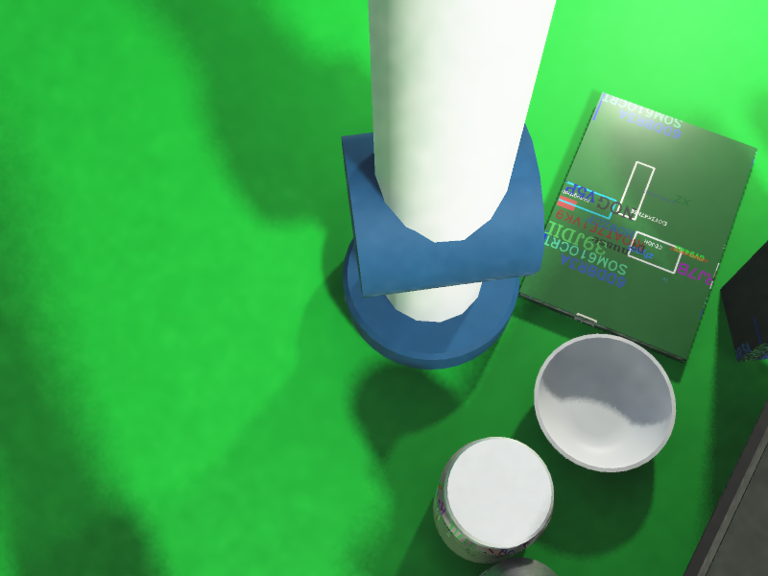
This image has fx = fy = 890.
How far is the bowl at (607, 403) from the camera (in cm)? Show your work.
Actual size ≈ 10.6 cm
Opposite edges: (534, 403), (675, 403)
Size in pixels = 675 - 534 = 141 px
Depth = focal length * actual size / size in pixels = 890 * 10.6 / 141 = 66.9 cm
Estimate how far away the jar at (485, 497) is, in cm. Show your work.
Actual size ≈ 7.6 cm
Opposite edges: (438, 482), (549, 519)
Size in pixels = sqrt((549 - 438)^2 + (519 - 482)^2) = 117 px
Depth = focal length * actual size / size in pixels = 890 * 7.6 / 117 = 57.8 cm
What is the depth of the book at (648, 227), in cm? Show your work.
Actual size ≈ 14.1 cm
Opposite edges: (561, 192), (721, 256)
Size in pixels = sqrt((721 - 561)^2 + (256 - 192)^2) = 172 px
Depth = focal length * actual size / size in pixels = 890 * 14.1 / 172 = 73.0 cm
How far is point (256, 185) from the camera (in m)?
0.78
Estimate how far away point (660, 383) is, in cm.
68.8
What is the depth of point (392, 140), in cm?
46.5
